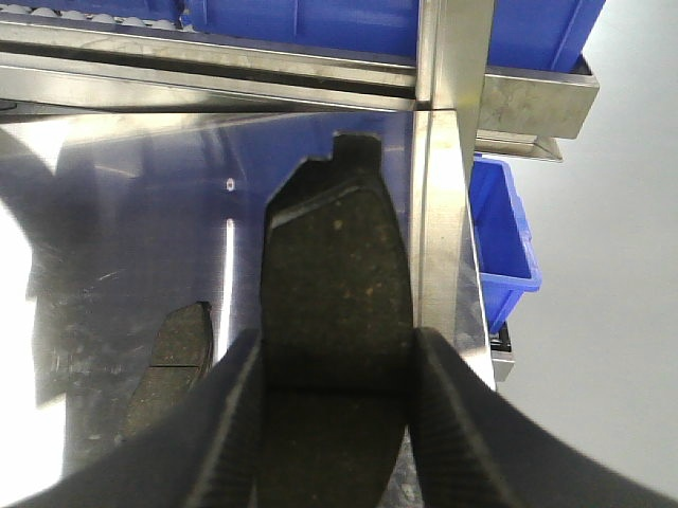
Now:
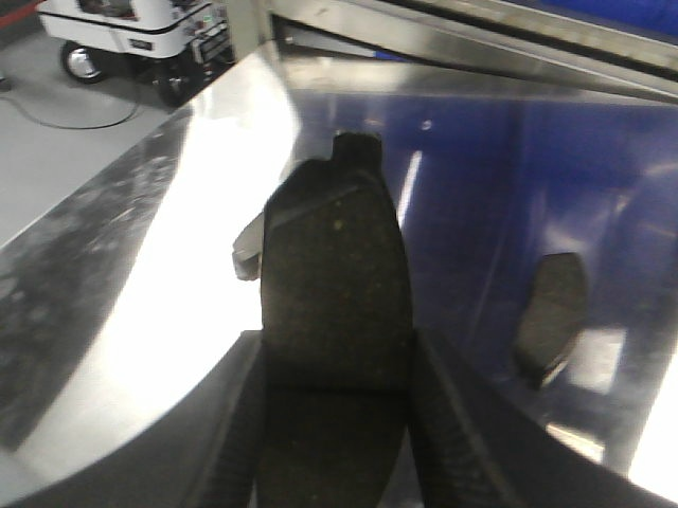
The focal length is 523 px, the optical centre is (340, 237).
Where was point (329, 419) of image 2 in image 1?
moved
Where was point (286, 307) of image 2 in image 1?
moved
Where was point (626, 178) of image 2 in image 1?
hidden
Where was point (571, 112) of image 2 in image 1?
[231, 142]
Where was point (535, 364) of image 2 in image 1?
hidden
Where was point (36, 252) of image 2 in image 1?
out of view
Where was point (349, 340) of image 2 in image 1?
moved
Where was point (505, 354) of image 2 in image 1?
hidden
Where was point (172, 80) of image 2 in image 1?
out of view
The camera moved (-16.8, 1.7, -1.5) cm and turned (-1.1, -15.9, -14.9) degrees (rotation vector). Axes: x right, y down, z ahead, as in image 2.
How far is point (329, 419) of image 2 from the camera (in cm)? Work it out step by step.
In image 1: it moved, so can't triangulate
Depth ≈ 11.6 cm
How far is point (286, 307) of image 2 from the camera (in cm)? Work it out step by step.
In image 1: it moved, so can't triangulate
Depth ≈ 11.3 cm
